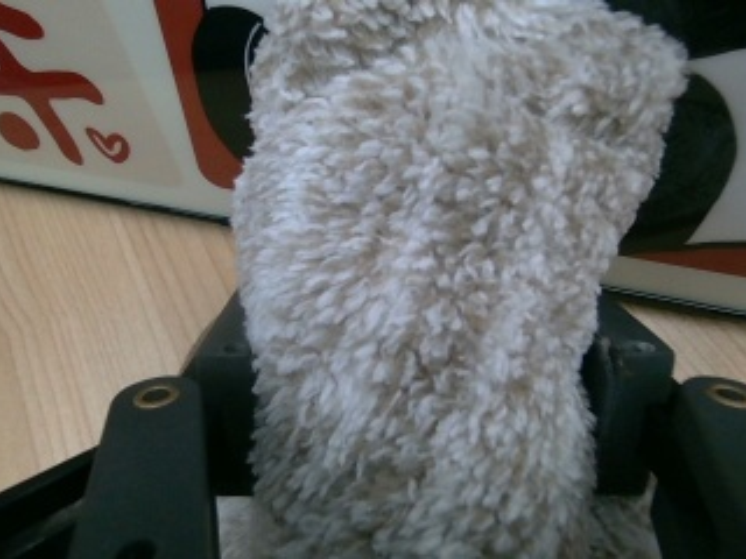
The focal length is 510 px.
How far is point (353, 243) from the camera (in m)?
0.07
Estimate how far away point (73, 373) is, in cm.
14.2
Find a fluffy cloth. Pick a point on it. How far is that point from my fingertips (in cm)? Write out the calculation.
Where the fingertips would meet: pixel (409, 308), depth ~ 11.2 cm
Fluffy cloth: pixel (462, 119), depth ~ 6.9 cm
Ahead = object depth - fingertip depth = 6.9 - 11.2 = -4.3 cm
Right of the fingertips ~ 0.4 cm
Down from the fingertips ~ -2.8 cm
Distance = sqrt(ahead**2 + right**2 + down**2) = sqrt((-4.3)**2 + 0.4**2 + (-2.8)**2) = 5.1 cm
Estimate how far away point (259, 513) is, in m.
0.07
